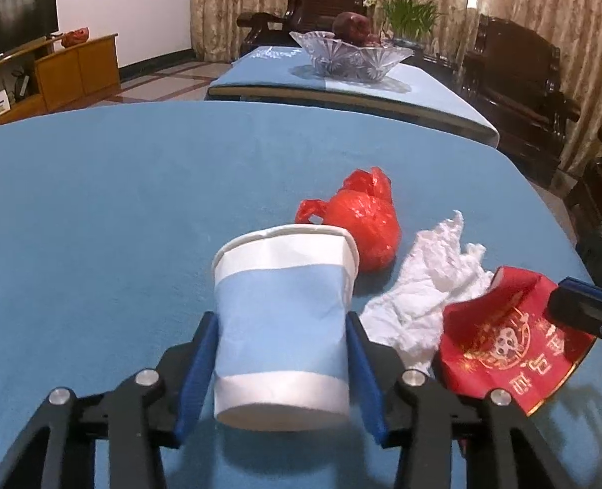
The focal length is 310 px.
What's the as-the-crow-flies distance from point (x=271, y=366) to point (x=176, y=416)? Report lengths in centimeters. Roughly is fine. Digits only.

4

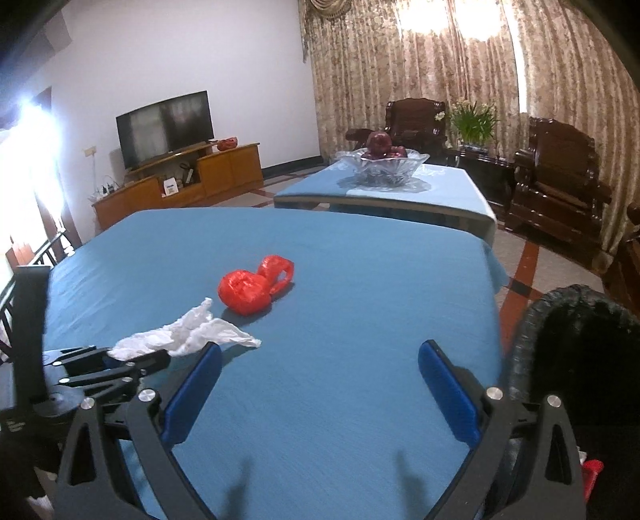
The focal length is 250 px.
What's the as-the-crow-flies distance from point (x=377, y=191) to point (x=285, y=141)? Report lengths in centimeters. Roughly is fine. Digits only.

333

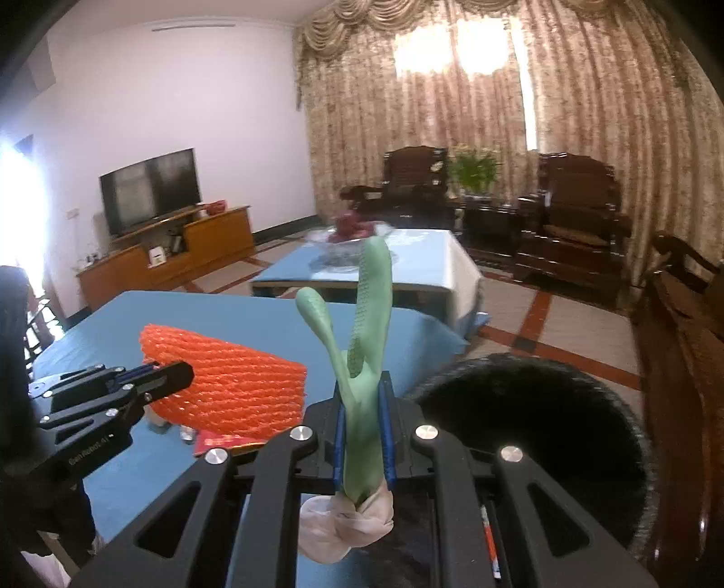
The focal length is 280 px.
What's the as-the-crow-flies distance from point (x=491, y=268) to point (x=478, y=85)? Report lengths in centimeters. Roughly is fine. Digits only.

181

